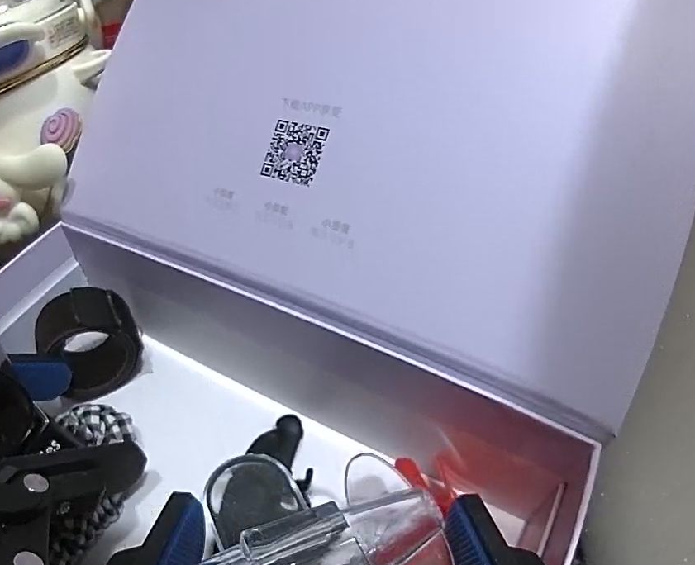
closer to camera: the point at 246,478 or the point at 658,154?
the point at 658,154
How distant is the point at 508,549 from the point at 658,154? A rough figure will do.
0.10 m
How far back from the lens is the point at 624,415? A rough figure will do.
0.11 m
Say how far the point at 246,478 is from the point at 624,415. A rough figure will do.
0.11 m
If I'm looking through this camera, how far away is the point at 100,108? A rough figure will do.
0.19 m
